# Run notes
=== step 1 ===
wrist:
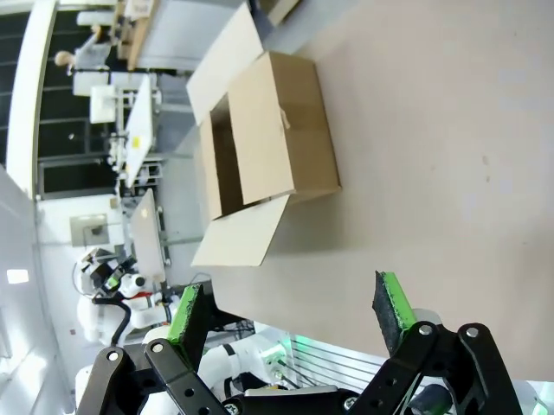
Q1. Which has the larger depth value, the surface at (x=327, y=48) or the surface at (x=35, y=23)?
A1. The surface at (x=35, y=23).

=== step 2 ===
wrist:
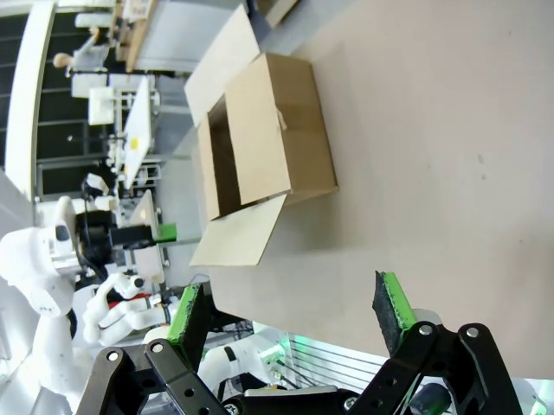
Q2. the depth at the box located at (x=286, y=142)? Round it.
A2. 48 centimetres.

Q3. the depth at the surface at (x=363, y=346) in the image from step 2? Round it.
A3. 53 centimetres.

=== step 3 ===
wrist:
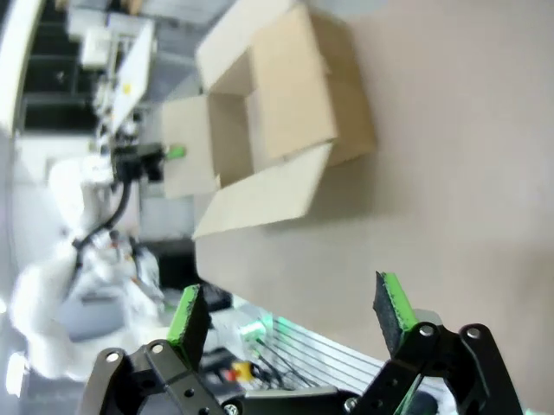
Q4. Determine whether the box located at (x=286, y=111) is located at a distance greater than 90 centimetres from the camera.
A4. No.

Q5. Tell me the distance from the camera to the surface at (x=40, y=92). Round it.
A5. 368 centimetres.

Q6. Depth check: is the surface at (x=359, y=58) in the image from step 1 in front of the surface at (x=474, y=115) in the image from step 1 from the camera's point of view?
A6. No.

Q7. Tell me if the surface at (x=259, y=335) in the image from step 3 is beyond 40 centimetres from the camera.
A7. Yes.

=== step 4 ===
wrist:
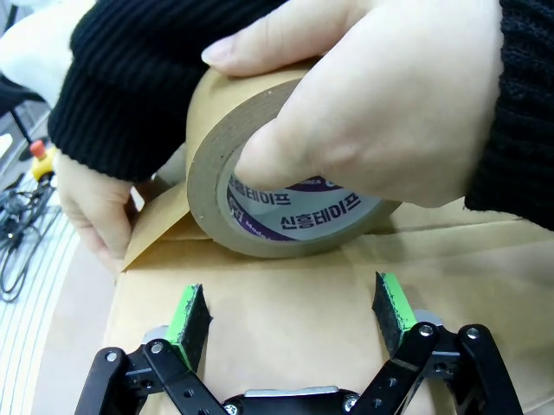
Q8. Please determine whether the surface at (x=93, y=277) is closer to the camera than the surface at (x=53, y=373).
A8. No.

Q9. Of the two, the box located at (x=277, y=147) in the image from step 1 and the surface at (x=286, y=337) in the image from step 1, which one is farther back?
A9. The surface at (x=286, y=337) in the image from step 1.

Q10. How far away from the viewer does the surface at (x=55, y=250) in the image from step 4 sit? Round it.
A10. 58 centimetres.

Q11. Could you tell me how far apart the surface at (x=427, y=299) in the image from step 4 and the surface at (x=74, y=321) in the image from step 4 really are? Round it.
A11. 35 centimetres.

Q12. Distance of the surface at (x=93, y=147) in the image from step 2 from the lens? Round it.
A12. 452 centimetres.

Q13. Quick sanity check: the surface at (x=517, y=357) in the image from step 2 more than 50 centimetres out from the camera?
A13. No.

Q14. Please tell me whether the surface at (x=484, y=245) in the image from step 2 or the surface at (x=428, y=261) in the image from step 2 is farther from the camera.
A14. The surface at (x=428, y=261) in the image from step 2.

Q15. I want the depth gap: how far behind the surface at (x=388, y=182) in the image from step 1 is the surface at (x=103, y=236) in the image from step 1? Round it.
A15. 425 centimetres.

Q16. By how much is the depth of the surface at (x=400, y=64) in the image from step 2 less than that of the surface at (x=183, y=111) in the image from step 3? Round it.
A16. 26 centimetres.

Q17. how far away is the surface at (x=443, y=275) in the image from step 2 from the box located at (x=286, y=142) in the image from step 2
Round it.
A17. 30 centimetres.

